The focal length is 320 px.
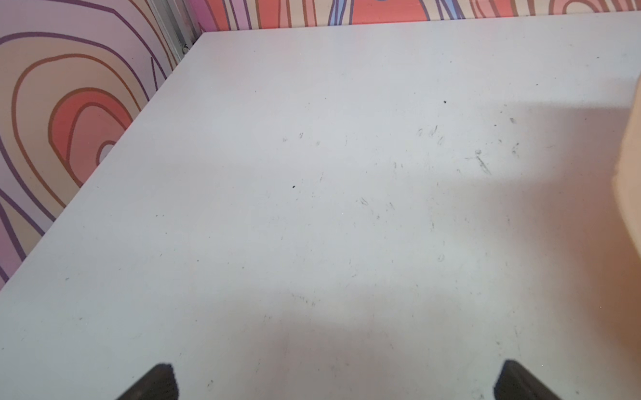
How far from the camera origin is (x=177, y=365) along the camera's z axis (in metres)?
0.172

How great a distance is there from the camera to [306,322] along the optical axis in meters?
0.175

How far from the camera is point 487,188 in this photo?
21.0cm

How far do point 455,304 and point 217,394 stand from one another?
0.418ft

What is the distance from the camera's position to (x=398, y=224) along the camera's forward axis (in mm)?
204

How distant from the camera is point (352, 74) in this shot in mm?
317

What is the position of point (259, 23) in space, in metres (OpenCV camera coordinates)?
(-0.083, -0.223, 0.441)

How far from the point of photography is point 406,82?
29.6 cm

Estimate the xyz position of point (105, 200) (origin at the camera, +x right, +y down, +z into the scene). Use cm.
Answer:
(-16.9, 0.0, 25.9)

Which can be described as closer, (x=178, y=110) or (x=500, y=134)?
(x=500, y=134)

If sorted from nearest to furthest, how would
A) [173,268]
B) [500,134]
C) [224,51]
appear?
[173,268] → [500,134] → [224,51]

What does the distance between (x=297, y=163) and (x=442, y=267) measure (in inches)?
5.05

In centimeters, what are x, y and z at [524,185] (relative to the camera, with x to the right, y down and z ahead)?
(13.3, -0.9, 20.6)

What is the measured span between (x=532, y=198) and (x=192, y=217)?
0.748 ft

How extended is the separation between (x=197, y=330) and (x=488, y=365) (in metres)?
0.150

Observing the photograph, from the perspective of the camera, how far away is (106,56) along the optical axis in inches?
14.14

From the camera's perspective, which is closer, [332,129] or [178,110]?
[332,129]

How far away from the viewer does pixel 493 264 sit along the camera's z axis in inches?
6.99

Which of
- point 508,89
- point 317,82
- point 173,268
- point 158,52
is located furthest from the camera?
point 158,52

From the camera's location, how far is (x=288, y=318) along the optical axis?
0.178 metres

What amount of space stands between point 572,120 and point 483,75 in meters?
0.082

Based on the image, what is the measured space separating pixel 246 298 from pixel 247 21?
0.382 meters

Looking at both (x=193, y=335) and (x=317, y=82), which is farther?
(x=317, y=82)
